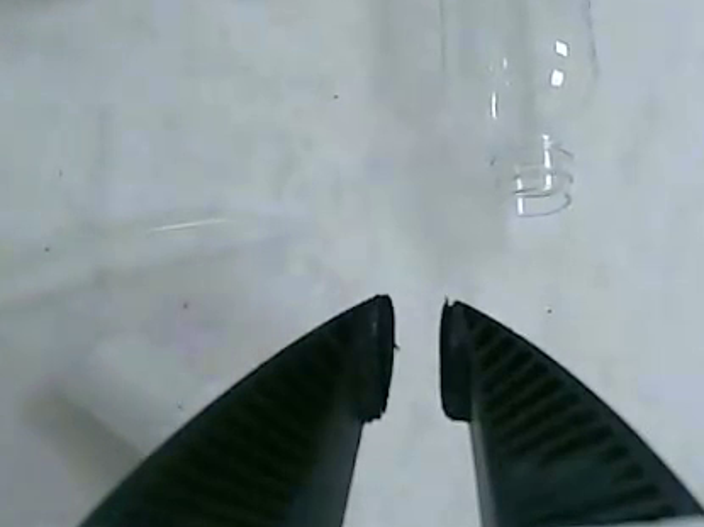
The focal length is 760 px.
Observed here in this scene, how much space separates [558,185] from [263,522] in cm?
16.2

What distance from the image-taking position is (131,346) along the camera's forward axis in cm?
18.8

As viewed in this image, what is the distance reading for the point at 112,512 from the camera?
0.290 ft

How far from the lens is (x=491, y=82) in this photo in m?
0.229

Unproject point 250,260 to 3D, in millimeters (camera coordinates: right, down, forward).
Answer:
(-26, -1, 200)

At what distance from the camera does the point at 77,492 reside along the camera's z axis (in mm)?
177

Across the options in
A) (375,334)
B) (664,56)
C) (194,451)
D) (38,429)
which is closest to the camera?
(194,451)

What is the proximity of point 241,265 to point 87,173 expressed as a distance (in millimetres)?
44

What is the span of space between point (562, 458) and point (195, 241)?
4.99 inches

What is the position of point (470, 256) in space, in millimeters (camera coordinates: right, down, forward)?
(33, -2, 210)

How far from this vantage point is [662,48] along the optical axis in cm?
24.6

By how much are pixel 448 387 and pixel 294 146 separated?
10.2cm

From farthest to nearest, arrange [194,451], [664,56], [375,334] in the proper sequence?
[664,56] > [375,334] > [194,451]

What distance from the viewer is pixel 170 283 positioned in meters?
0.195

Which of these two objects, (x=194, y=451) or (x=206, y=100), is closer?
(x=194, y=451)

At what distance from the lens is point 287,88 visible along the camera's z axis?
21.7 centimetres

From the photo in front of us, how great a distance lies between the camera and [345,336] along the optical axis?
0.125 metres

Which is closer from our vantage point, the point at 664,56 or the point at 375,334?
the point at 375,334

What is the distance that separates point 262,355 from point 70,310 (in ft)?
0.148

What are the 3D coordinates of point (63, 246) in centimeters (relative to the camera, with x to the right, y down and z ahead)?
(-6.9, -0.4, 19.3)

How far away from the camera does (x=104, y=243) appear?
19.5 centimetres

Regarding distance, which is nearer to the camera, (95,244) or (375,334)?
(375,334)

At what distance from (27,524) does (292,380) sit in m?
0.093
